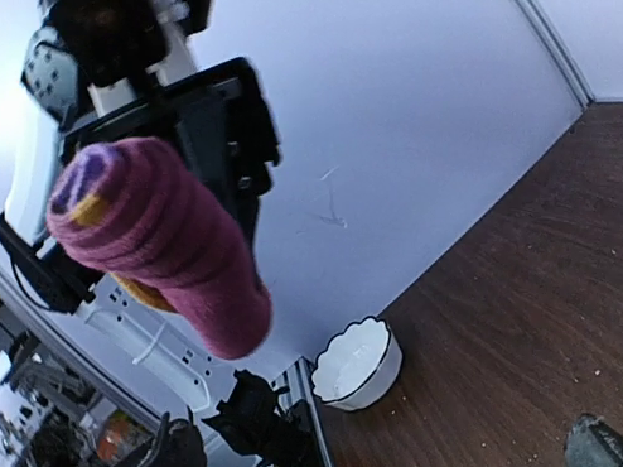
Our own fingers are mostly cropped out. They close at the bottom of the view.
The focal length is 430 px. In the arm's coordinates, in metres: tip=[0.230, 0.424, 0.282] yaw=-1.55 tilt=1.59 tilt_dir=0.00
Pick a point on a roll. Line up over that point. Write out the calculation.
Roll: pixel (155, 242)
Where the gripper would land: below the image
Error right in the image ≈ -0.017 m
Error up in the image ≈ 0.022 m
Image right, in the arm's axes = (cos(yaw), sin(yaw)) = (cos(-1.55), sin(-1.55)) = (0.021, -1.000)
Image up, in the arm's axes = (-sin(yaw), cos(yaw)) = (1.000, 0.021)
Move = error right × image right + error up × image up = -0.017 × (0.021, -1.000) + 0.022 × (1.000, 0.021) = (0.022, 0.017) m
Goal = tip + move = (0.230, 0.424) + (0.022, 0.017) = (0.252, 0.441) m
Length of the move = √(0.022² + 0.017²) = 0.028 m
Lined up before the move (within 0.02 m)? 0.028 ≥ 0.02, so no
